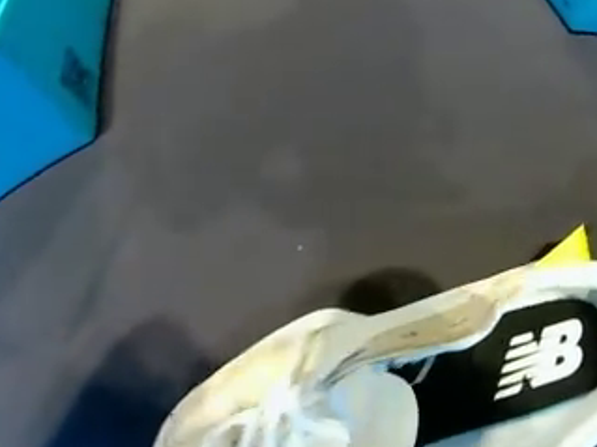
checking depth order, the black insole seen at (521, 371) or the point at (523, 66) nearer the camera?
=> The black insole seen at (521, 371)
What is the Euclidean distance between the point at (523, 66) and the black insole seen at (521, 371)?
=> 9.2 inches
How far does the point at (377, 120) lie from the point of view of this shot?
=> 10.2 inches
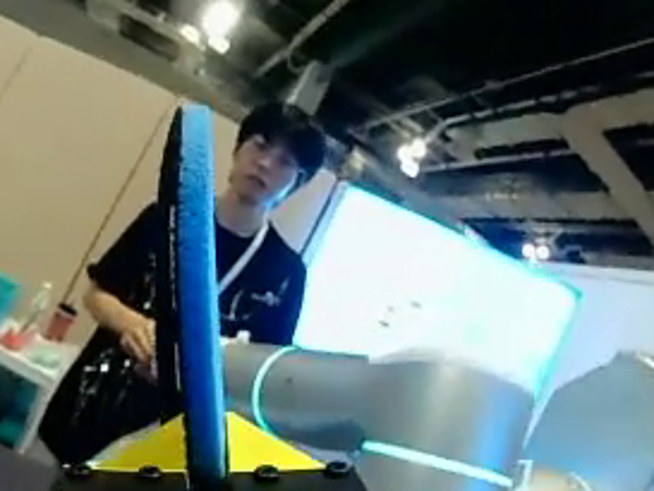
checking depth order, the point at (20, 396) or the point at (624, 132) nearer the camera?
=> The point at (20, 396)
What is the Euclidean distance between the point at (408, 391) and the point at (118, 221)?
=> 75.8 inches
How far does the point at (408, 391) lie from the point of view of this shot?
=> 14.1 inches
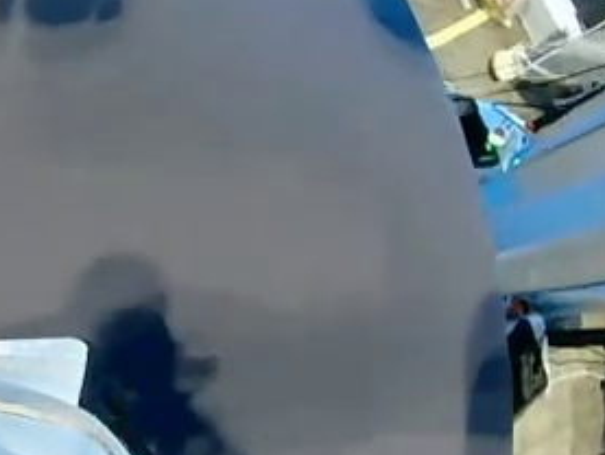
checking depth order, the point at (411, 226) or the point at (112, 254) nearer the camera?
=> The point at (112, 254)
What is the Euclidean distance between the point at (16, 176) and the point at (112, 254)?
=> 4.1 inches
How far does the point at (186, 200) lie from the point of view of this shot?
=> 14.2 inches
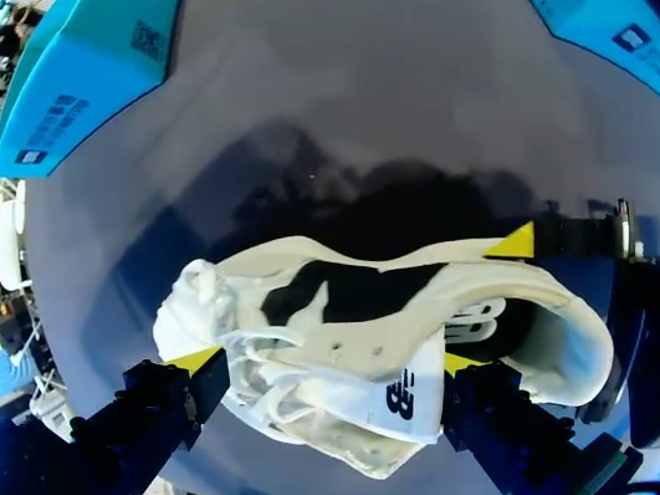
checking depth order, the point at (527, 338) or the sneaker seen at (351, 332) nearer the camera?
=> The sneaker seen at (351, 332)
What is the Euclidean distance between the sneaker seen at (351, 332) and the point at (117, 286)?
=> 11.4 inches
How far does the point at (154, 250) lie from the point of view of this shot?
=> 8.4 inches
